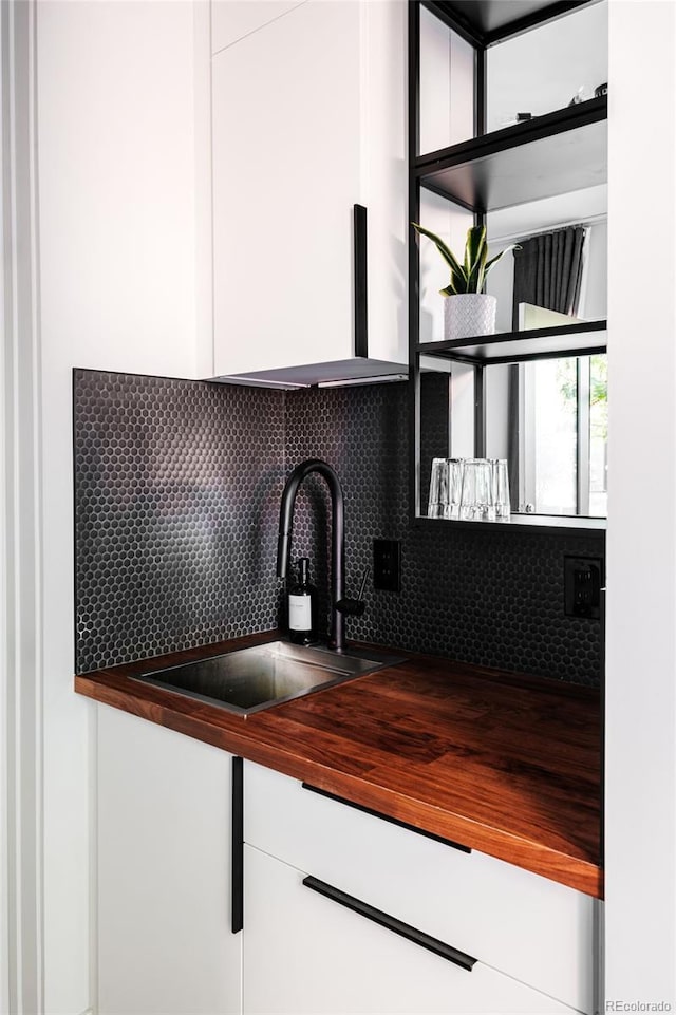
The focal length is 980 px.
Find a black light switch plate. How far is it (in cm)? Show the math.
Location: (583, 586)
Opposite edges: (582, 557), (583, 616)
Span in the image = √((583 - 582)² + (616 - 557)²) = 59 px
Real span ≈ 11.1 cm
Distance = focal length × real span / span in the image = 980 × 11.1 / 59 = 184.4 cm
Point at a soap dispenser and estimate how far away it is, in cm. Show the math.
Location: (302, 606)
Opposite edges: (302, 644), (303, 557)
Span in the image = √((303 - 302)² + (644 - 557)²) = 87 px
Real span ≈ 19.5 cm
Distance = focal length × real span / span in the image = 980 × 19.5 / 87 = 219.7 cm
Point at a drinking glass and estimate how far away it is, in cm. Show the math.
Location: (501, 488)
Opposite edges: (499, 458), (503, 520)
Span in the image = √((503 - 499)² + (520 - 458)²) = 62 px
Real span ≈ 11.4 cm
Distance = focal length × real span / span in the image = 980 × 11.4 / 62 = 180.2 cm
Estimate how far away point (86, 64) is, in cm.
188.6
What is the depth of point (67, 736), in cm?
189.9
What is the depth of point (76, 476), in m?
1.894
